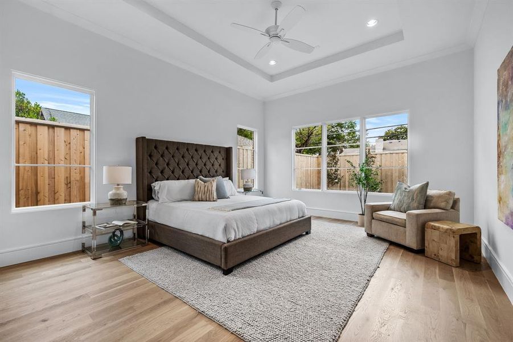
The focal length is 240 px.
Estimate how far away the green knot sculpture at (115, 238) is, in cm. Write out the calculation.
Edges: (116, 228), (116, 246)
Actual size ≈ 25.5 cm
Apparent size = 246 − 228 = 18 px
Distance = focal length × actual size ÷ apparent size = 240 × 25.5 ÷ 18 = 340.0 cm
